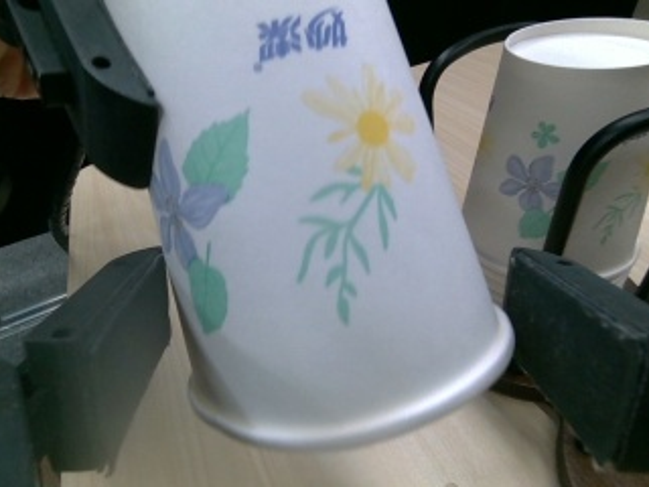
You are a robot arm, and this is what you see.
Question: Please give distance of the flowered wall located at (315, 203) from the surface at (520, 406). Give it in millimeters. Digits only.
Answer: 170

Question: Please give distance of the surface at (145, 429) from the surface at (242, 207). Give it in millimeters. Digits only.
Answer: 179

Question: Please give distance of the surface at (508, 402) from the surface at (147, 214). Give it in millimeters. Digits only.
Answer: 289

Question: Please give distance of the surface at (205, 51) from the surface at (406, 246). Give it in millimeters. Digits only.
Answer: 44

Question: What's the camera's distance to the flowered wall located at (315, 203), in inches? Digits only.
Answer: 2.7

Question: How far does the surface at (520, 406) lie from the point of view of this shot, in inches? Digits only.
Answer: 7.7

